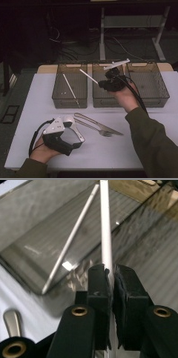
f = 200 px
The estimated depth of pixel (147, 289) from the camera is 10.0 inches.
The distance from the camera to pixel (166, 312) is 2.8 inches.
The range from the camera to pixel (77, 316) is 2.7 inches.
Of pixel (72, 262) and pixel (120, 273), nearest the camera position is pixel (120, 273).
